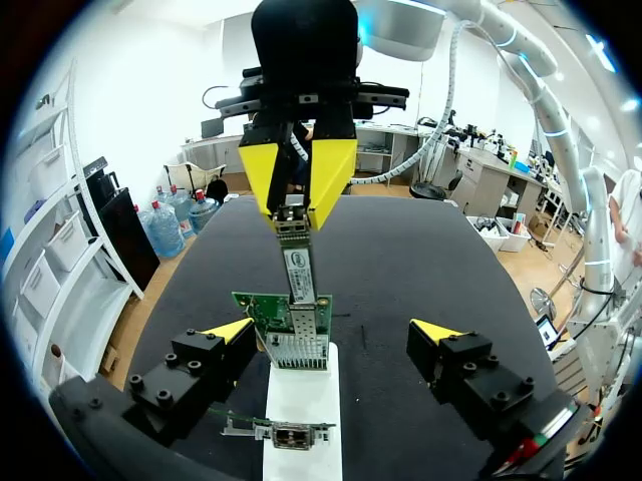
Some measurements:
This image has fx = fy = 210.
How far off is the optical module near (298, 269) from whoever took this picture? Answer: 10.9 cm.
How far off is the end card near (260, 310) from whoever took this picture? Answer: 13.6 cm.
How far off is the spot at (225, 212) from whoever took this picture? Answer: 49.9 cm.
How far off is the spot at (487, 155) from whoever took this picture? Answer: 166.0 cm.
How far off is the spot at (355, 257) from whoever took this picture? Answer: 38.0 cm.
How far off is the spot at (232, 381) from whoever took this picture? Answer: 6.8 cm.
